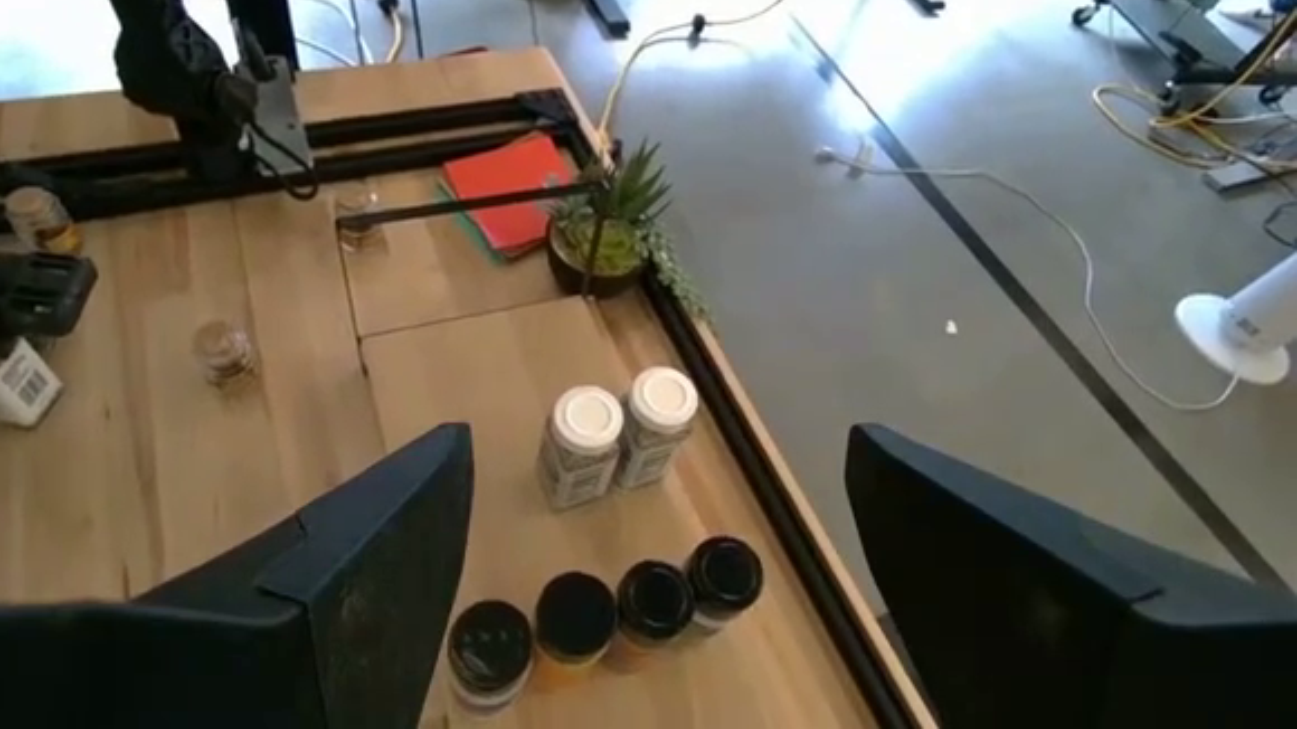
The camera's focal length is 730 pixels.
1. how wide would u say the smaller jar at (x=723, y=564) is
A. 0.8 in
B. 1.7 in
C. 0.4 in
B.
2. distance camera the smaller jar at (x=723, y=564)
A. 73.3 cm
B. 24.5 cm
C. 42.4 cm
C.
